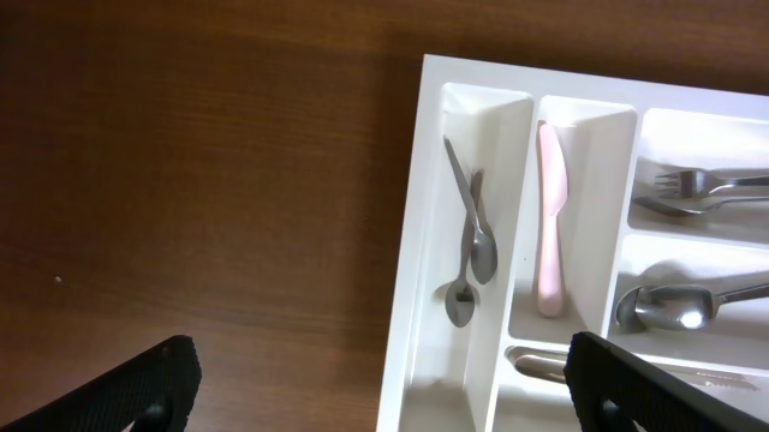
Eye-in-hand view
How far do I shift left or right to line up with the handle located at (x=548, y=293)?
Right by 150 millimetres.
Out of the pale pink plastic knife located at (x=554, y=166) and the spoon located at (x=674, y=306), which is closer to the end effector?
The pale pink plastic knife.
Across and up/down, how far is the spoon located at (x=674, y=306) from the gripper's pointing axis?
Right by 260 millimetres, down by 153 millimetres.
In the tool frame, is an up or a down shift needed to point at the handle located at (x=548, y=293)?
Down.
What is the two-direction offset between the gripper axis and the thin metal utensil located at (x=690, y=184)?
Right by 270 millimetres, down by 52 millimetres.
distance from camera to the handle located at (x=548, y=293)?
357 millimetres.
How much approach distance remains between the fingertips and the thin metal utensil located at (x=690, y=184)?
250 millimetres.
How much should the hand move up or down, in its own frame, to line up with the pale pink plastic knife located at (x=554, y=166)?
Down by 41 millimetres.
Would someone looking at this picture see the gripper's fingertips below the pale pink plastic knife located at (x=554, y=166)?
Yes.
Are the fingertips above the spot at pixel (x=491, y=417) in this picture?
Yes.
